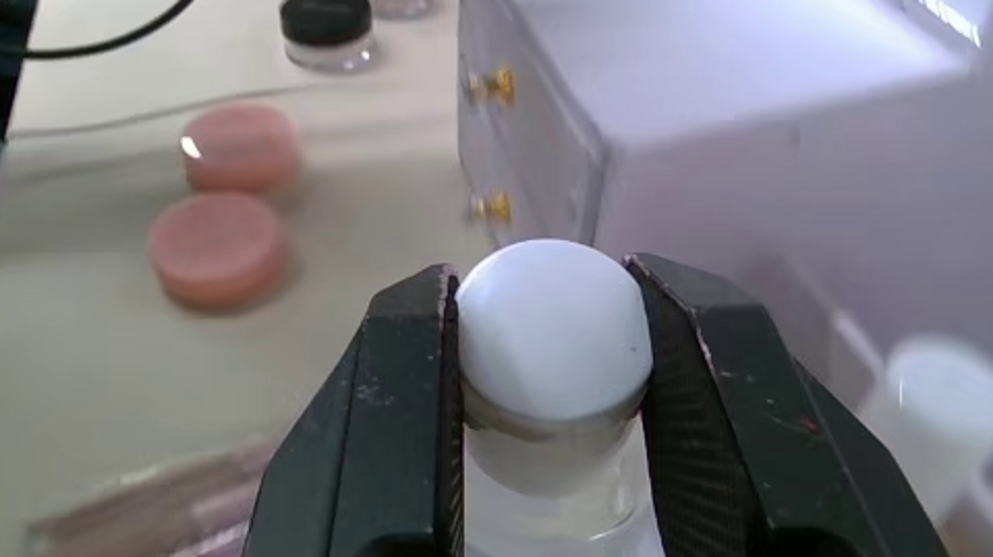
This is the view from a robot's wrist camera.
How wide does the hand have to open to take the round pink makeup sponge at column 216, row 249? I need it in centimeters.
5.5 centimeters.

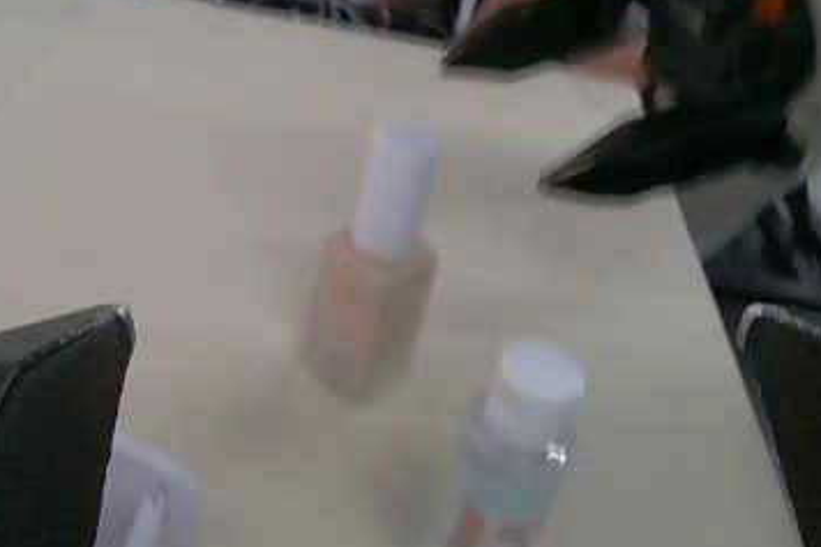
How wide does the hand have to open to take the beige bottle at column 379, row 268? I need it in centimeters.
4.3 centimeters.

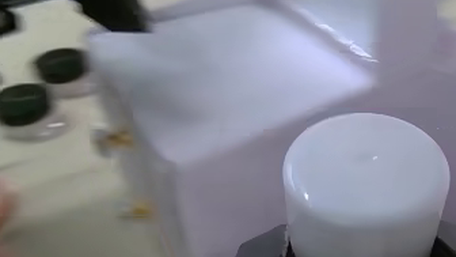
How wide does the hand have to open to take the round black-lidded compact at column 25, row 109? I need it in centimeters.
4.7 centimeters.

